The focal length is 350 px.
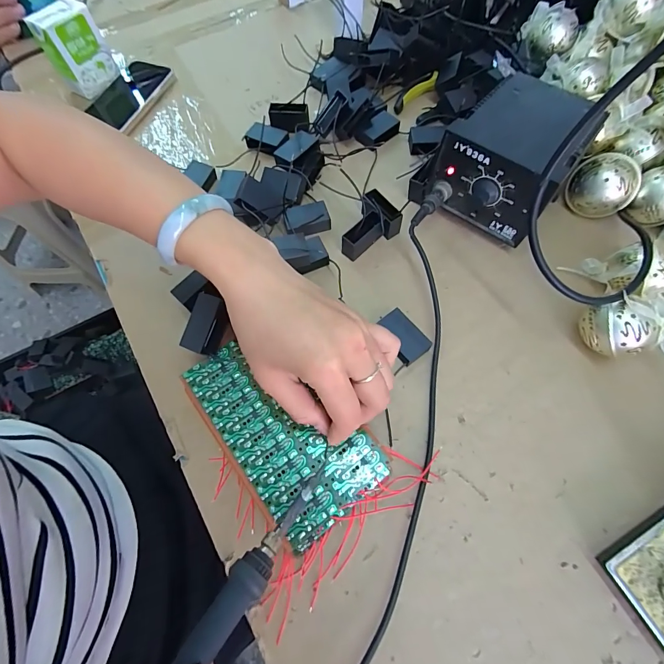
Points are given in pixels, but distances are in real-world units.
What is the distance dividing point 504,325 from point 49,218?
121.2 centimetres

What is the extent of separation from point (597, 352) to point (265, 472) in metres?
0.31

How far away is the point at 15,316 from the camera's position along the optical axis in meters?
1.21

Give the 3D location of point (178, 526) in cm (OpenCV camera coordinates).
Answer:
(-16.6, 21.0, 37.9)

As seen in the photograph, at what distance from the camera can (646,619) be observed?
0.24m

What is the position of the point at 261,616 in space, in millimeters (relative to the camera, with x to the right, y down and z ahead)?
(-51, 205, 253)

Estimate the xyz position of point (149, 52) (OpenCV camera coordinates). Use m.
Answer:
(-0.276, -0.424, 0.531)

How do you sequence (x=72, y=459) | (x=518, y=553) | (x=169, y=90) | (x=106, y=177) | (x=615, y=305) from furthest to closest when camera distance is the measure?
(x=169, y=90) → (x=72, y=459) → (x=615, y=305) → (x=518, y=553) → (x=106, y=177)

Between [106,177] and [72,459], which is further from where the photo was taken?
[72,459]

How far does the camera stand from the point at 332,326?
204 millimetres

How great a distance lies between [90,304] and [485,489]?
1369mm

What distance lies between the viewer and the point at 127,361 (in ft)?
2.57

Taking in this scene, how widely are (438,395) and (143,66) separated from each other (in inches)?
23.26

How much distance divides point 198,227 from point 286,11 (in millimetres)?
552

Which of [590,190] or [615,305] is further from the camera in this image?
[590,190]

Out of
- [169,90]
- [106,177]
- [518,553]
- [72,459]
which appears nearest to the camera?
[106,177]

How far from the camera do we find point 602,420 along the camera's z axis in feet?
1.01

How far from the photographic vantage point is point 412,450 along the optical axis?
0.977 feet

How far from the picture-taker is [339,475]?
10.19 inches

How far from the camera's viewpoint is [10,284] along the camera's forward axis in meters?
1.26

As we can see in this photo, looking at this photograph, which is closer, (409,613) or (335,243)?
(409,613)

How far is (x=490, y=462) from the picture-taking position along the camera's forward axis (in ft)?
0.97

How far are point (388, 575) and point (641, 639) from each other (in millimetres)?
179
